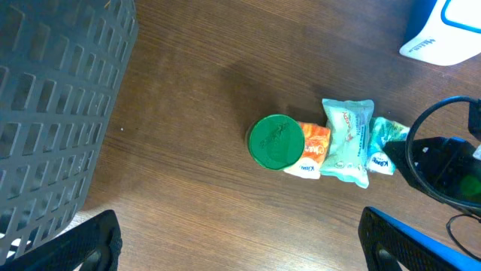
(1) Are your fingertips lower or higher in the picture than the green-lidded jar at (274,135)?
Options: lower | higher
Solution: lower
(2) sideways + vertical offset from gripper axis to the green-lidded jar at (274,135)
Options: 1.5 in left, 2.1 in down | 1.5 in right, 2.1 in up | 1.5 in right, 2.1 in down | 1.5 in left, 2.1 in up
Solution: 1.5 in right, 2.1 in down
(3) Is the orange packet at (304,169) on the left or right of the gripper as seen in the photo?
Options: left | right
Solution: right
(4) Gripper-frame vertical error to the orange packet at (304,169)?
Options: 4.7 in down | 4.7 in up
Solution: 4.7 in down
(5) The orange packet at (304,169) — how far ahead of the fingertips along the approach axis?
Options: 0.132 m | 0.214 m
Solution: 0.214 m
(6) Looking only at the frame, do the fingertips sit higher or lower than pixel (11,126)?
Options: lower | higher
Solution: lower
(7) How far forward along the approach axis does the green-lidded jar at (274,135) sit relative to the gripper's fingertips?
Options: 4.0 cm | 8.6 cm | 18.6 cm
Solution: 18.6 cm
